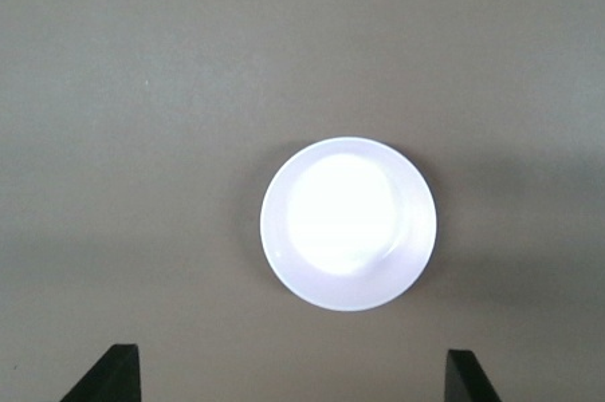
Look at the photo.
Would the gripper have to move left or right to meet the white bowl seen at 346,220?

right

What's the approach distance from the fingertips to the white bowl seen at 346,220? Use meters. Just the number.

0.227

